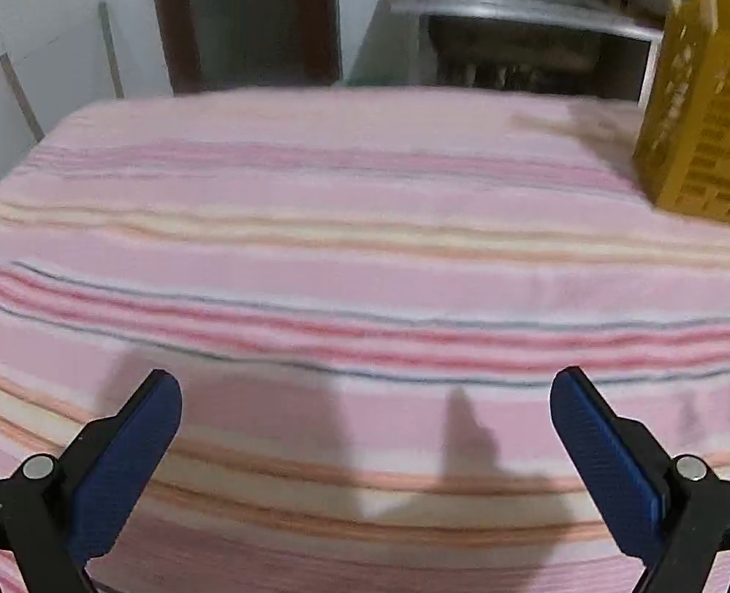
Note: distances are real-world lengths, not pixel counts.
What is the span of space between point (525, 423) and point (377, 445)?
56 mm

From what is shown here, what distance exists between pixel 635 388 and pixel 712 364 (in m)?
0.049

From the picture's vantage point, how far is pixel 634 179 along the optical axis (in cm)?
27.4

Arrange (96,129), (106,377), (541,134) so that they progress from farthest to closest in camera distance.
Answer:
(96,129) → (541,134) → (106,377)

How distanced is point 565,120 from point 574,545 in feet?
1.061

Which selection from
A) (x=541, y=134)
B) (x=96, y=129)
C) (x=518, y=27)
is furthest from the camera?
(x=518, y=27)

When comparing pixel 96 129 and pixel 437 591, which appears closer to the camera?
pixel 437 591

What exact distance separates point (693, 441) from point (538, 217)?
151 millimetres

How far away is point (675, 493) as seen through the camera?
62 mm

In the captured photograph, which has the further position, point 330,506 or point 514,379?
point 514,379

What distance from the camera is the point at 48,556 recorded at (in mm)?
45

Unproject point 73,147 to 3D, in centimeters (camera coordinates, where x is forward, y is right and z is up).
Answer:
(32.1, -25.8, 12.4)

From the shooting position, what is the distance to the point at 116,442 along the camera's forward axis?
0.256 ft

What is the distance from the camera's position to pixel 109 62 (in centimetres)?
133.2

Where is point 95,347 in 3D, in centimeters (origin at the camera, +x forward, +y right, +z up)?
(18.2, -12.4, -2.6)

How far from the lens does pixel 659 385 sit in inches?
6.43

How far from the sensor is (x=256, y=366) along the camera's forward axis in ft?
0.587

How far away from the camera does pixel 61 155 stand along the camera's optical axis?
0.310 m

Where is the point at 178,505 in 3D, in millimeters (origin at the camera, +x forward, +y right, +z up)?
(137, -64, -75)

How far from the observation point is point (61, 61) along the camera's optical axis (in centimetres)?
107.0

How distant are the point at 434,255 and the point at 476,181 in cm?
7.6

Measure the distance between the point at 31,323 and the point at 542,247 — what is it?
272 millimetres

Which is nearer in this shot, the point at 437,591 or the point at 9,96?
the point at 437,591
